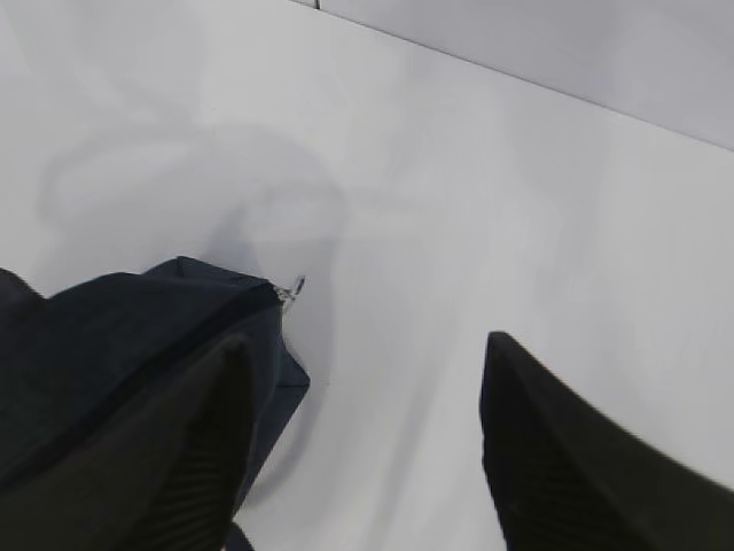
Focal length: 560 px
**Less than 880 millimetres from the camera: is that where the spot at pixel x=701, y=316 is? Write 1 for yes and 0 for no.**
1

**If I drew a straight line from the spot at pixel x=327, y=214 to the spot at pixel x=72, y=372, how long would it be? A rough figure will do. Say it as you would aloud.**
Two hundred thirty-four millimetres.

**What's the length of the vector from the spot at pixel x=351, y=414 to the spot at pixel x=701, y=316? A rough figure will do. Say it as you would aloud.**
Two hundred sixty-two millimetres.

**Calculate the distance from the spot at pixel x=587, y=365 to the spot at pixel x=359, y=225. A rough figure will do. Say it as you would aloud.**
One hundred ninety-three millimetres.

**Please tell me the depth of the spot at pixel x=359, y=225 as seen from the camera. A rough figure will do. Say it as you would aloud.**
Four hundred twenty-six millimetres.

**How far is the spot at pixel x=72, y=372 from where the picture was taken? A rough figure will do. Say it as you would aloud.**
Two hundred twenty-four millimetres.

